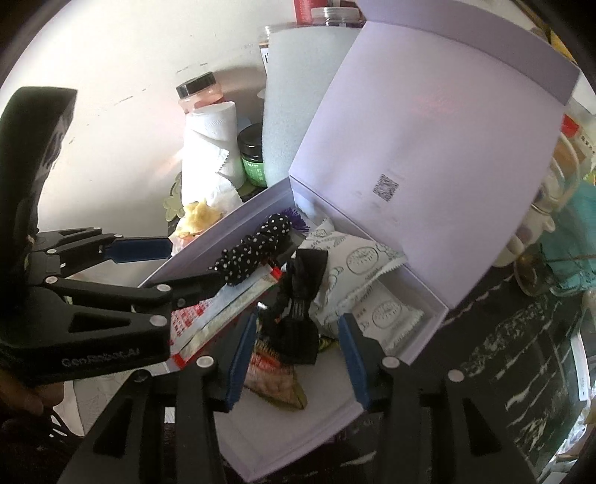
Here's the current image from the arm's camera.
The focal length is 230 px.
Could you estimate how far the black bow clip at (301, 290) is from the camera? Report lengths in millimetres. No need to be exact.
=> From the viewpoint of this photo, the black bow clip at (301, 290) is 172 millimeters away.
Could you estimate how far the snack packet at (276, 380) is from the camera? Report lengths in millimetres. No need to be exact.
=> From the viewpoint of this photo, the snack packet at (276, 380) is 161 millimeters away.
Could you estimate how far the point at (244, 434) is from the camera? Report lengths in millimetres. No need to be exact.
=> From the viewpoint of this photo, the point at (244, 434) is 175 millimeters away.
